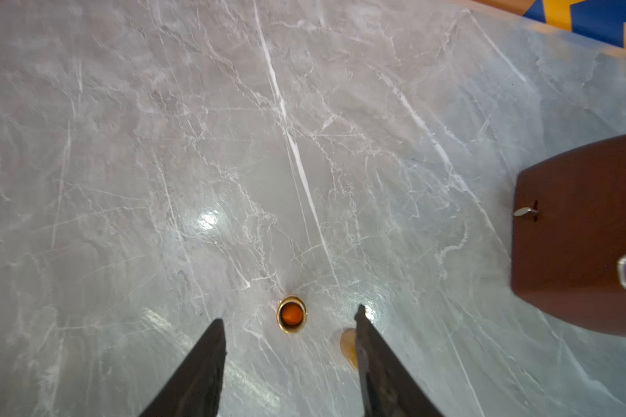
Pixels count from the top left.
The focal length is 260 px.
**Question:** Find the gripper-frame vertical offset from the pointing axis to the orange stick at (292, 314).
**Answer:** 3.5 cm down

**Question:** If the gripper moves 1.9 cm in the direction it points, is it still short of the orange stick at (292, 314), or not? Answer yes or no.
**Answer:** Yes

